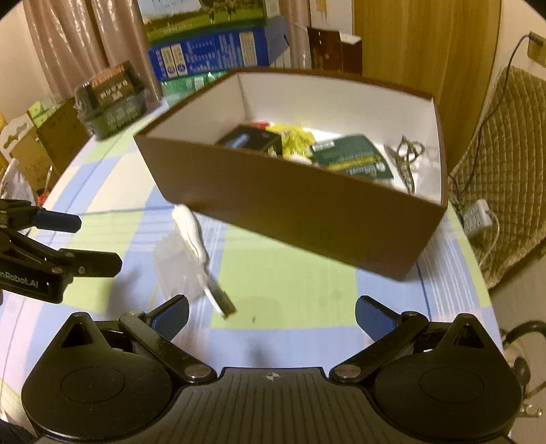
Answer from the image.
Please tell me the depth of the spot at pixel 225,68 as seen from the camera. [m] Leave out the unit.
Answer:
0.441
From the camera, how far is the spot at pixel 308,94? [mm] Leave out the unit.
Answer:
373
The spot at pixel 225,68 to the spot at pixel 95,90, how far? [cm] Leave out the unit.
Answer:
33.0
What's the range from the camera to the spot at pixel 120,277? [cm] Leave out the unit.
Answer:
28.4
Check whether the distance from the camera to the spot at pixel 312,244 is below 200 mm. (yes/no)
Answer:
no
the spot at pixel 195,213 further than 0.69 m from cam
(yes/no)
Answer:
no
